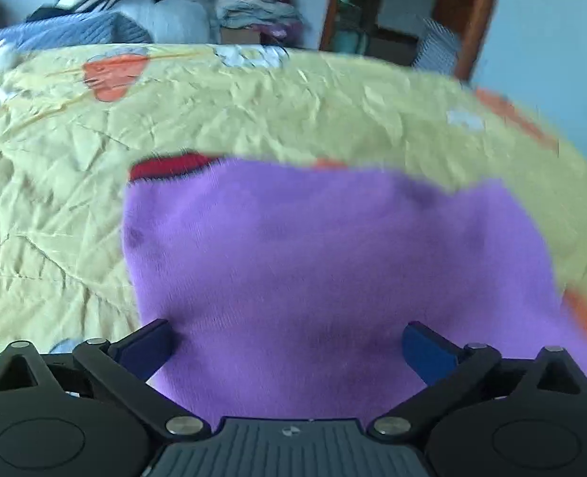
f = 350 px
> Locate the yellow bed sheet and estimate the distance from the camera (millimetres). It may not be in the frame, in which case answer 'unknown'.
[33, 188], 213 millimeters
